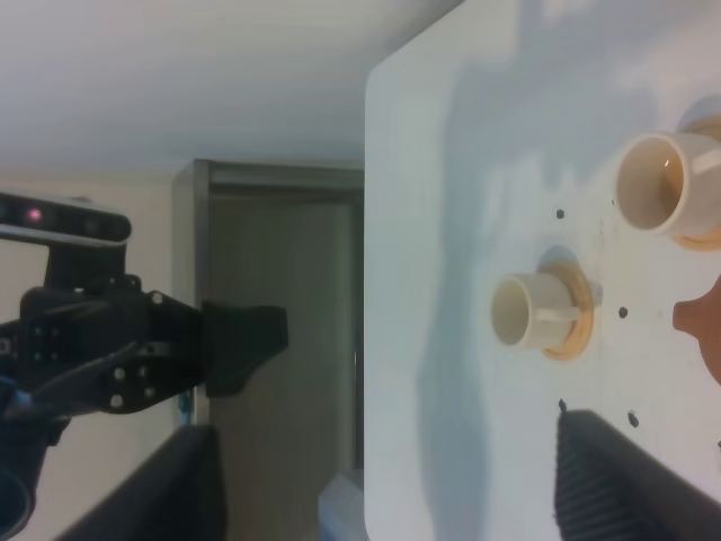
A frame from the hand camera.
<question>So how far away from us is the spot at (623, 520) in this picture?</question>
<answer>92 millimetres</answer>
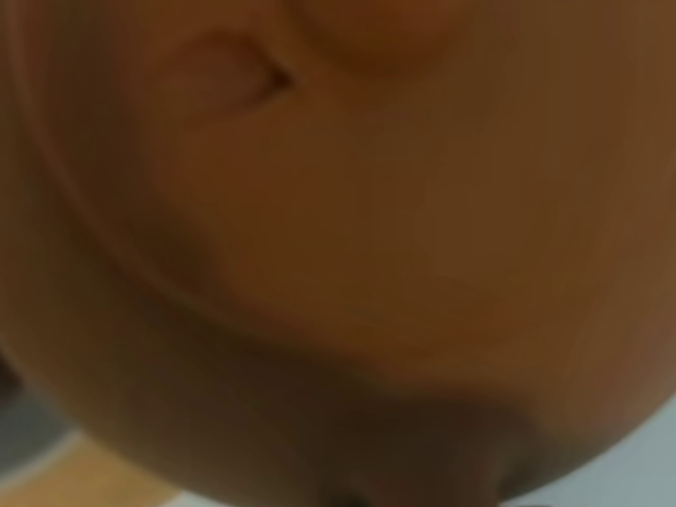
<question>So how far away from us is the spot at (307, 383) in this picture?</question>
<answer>113 millimetres</answer>
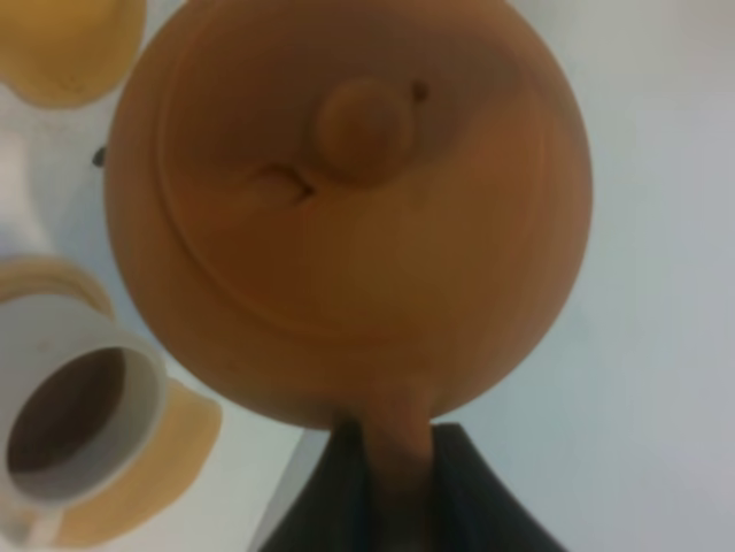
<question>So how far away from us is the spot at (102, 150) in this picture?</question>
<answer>215 millimetres</answer>
